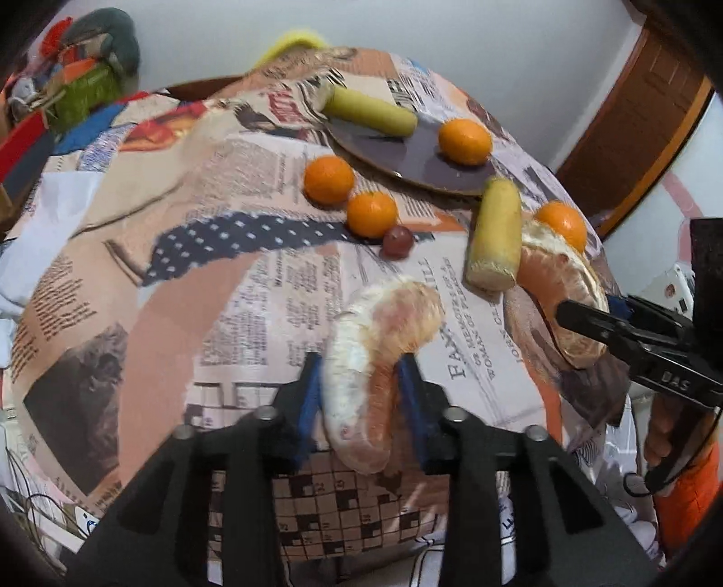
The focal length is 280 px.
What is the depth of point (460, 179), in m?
0.259
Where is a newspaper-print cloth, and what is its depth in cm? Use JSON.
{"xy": [199, 278], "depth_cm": 13.0}
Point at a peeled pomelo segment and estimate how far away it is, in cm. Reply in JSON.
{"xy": [553, 272], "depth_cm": 16.8}
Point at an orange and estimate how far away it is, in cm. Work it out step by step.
Position in the image: (370, 211)
Edge pixels: (347, 214), (397, 214)
Span in the image = 397 - 347 = 50 px
Actual span ≈ 3.2 cm
Distance = focal length * actual span / span in the image = 280 * 3.2 / 50 = 17.9 cm
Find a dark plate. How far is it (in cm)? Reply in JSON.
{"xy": [415, 160], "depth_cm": 25.9}
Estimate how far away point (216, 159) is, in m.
0.184
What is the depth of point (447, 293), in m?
0.169
